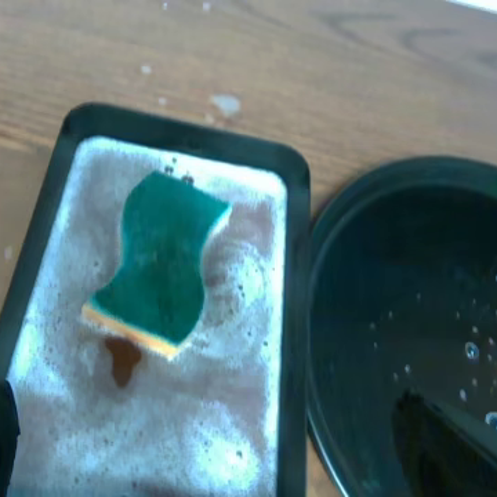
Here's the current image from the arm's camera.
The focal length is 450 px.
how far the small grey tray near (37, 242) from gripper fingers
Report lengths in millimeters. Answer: Estimated at 245 mm.
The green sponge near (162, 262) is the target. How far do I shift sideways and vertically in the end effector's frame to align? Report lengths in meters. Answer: The in-plane displacement from the gripper axis to the green sponge near (162, 262) amounts to 0.029 m left and 0.066 m down.
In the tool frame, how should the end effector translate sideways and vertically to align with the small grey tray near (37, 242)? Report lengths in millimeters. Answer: Aligning the claw with the small grey tray near (37, 242) in the gripper frame takes 116 mm left and 59 mm down.
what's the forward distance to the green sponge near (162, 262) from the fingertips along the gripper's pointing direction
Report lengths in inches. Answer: 7.6 in more.
